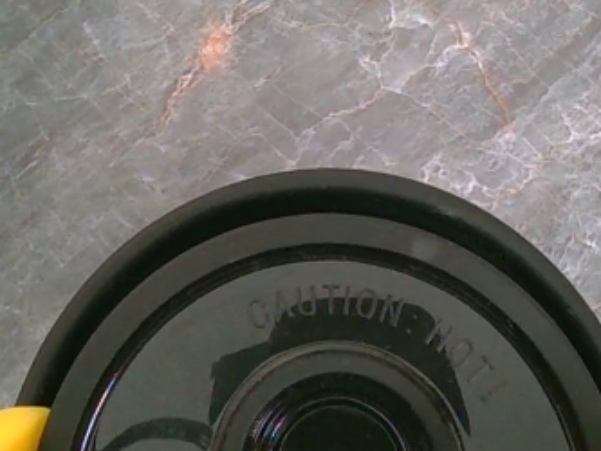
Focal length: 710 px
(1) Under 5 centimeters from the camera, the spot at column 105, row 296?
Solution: no
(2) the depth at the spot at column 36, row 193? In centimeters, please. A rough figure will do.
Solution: 23 centimeters
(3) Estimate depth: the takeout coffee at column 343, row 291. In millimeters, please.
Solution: 91 millimeters
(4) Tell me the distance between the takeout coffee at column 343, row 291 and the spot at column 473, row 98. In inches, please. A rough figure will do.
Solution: 6 inches
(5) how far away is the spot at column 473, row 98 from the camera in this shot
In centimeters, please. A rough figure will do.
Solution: 23 centimeters
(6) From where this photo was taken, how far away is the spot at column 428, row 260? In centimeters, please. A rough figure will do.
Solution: 9 centimeters
